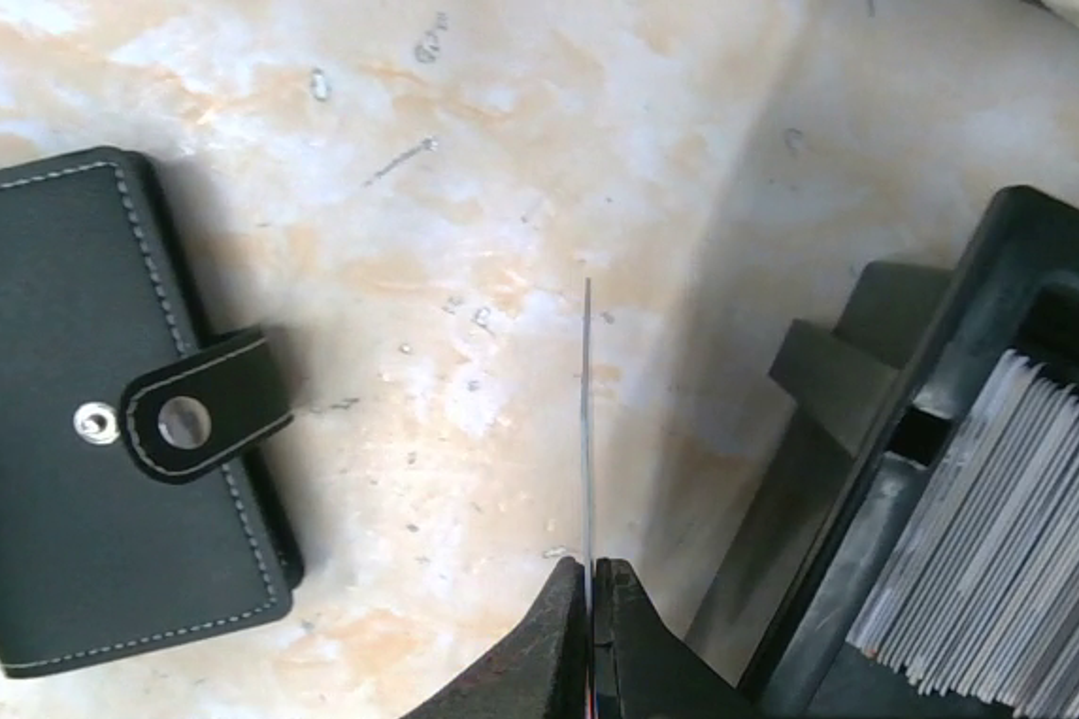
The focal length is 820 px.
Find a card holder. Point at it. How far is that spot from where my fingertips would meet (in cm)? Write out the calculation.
Where the fingertips would meet: at (597, 571), depth: about 14.9 cm
Card holder: at (76, 423), depth: about 16.9 cm
Ahead = object depth - fingertip depth = 16.9 - 14.9 = 2.0 cm
Right of the fingertips: about -11.0 cm
Down from the fingertips: about -2.8 cm
Total distance = sqrt(ahead^2 + right^2 + down^2) = sqrt(2.0^2 + (-11.0)^2 + (-2.8)^2) = 11.5 cm
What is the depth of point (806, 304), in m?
0.184
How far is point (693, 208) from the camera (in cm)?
17.8
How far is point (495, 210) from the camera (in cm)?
17.8
